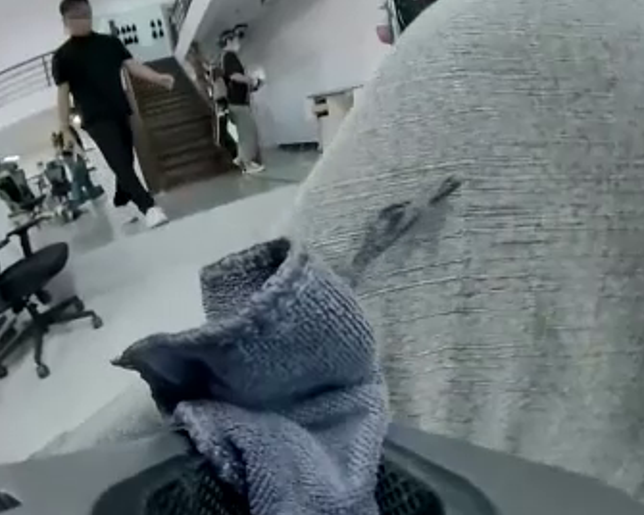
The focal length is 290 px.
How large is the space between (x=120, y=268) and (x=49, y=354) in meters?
0.766

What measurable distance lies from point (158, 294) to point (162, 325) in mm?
352

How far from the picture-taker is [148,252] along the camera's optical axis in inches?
72.81

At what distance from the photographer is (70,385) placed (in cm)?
96.5

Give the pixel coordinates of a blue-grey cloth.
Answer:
[277, 373]

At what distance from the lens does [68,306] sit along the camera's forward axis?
4.731ft

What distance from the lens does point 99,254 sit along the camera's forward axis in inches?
65.38

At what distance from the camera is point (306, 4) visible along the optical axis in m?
3.480

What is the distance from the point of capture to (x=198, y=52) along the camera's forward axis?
4602 mm

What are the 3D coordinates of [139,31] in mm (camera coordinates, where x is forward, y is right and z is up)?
(6359, -5169, 6686)

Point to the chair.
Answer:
(600, 220)

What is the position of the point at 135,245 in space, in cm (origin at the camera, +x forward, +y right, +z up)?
(179.0, -129.0, 9.7)

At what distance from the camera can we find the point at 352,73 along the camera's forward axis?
3.466 m

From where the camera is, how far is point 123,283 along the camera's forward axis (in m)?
1.786
